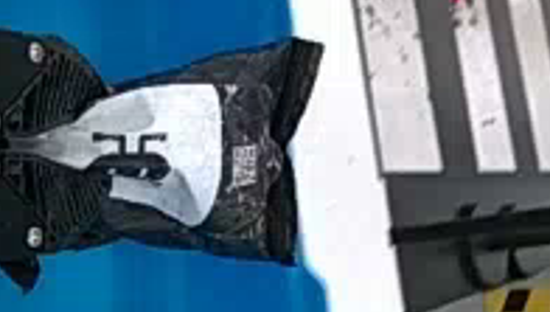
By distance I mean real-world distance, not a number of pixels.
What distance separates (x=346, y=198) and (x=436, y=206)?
1.719 meters

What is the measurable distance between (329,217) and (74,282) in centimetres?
18.5

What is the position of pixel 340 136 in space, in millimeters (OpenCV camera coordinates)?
(47, -14, 432)

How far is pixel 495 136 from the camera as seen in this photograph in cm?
257.7

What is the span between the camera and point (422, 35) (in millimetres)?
2250

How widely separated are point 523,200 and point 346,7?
2.446 m

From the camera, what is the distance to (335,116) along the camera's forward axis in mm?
433

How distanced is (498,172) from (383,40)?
2.887 ft

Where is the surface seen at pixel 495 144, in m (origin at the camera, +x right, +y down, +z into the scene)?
(0.940, -0.049, 2.558)

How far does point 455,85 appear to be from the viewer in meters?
2.372

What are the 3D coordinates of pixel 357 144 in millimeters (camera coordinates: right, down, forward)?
(61, -9, 448)

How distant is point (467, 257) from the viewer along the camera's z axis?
2133 millimetres

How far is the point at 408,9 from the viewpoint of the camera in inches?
86.69

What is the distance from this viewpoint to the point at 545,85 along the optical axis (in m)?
3.215

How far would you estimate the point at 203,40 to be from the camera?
298 millimetres

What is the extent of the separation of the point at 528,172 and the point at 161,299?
2775 mm

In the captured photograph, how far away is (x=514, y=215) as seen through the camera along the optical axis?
138.2cm
